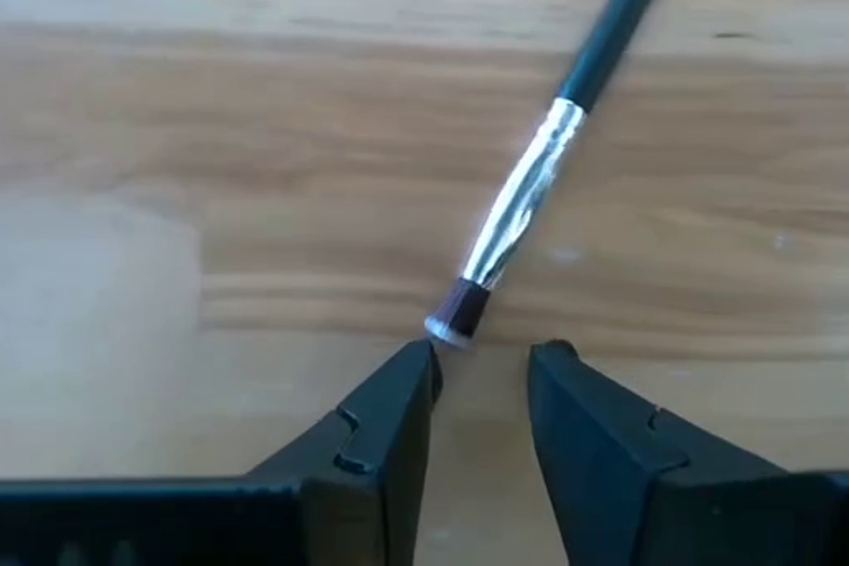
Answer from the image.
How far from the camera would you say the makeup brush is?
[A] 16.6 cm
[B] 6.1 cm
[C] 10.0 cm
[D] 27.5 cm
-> [C]
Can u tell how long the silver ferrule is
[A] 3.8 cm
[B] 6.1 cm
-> [A]
